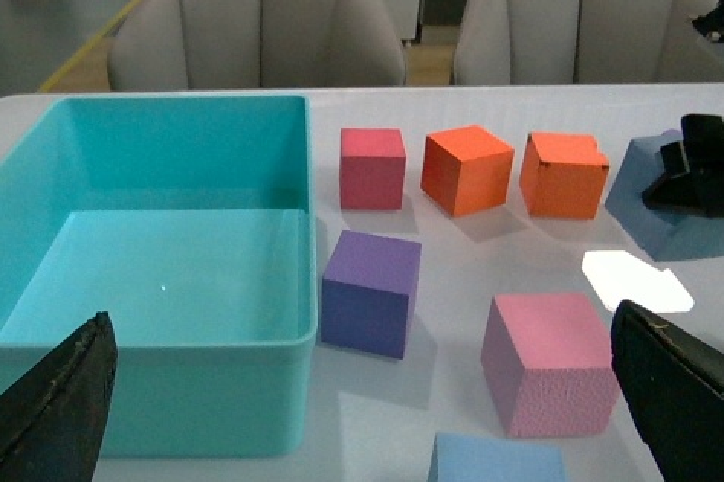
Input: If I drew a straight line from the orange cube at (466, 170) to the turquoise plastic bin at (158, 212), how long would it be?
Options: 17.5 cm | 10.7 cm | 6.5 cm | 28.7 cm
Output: 28.7 cm
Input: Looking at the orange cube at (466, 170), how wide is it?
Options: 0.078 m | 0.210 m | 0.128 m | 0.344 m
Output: 0.078 m
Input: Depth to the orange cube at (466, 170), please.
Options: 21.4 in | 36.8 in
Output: 21.4 in
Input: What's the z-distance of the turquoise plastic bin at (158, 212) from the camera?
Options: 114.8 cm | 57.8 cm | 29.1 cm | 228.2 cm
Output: 57.8 cm
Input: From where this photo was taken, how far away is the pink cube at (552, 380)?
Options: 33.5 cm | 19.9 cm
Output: 33.5 cm
